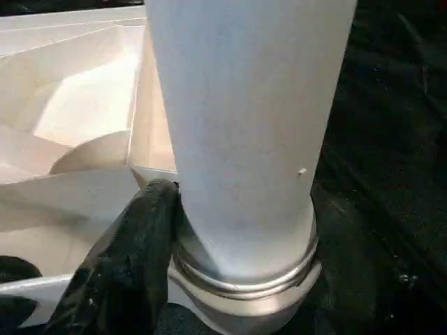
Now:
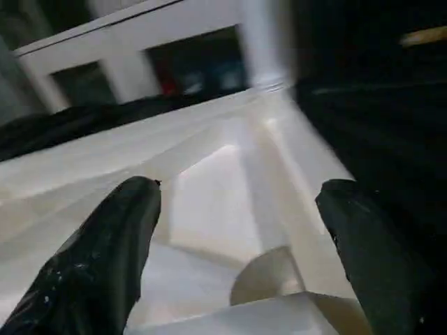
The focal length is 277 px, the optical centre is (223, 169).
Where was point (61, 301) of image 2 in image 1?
on the gripper
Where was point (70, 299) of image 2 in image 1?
on the gripper
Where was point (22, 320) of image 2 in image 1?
on the gripper
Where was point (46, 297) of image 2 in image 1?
on the gripper
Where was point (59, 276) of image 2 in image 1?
on the gripper
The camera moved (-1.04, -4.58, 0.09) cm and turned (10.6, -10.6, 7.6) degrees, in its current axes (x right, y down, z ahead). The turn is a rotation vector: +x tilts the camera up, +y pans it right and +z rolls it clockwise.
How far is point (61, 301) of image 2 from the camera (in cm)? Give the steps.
In image 1: it moves with the camera, so can't triangulate
Depth ≈ 5.6 cm
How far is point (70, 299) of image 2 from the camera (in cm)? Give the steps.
In image 1: it moves with the camera, so can't triangulate
Depth ≈ 5.7 cm
